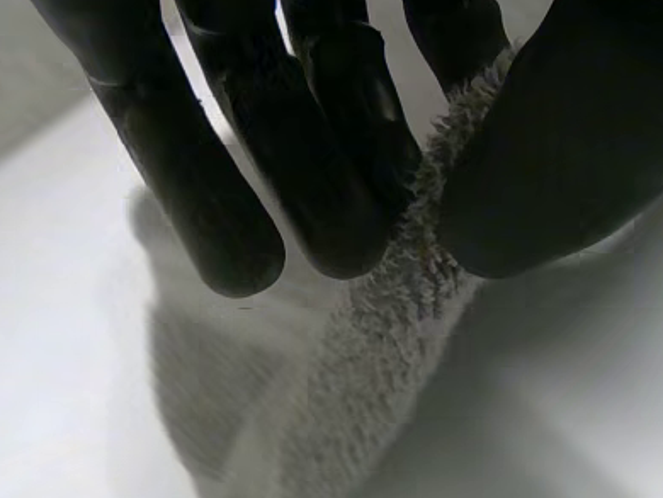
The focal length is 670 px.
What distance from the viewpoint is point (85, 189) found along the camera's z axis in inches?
22.47

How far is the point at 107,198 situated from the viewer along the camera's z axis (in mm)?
531

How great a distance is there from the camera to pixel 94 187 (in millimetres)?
562

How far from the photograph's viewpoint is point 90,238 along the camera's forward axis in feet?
1.633

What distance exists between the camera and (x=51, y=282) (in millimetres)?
479

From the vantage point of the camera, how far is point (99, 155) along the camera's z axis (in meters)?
0.612

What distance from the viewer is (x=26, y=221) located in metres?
0.588
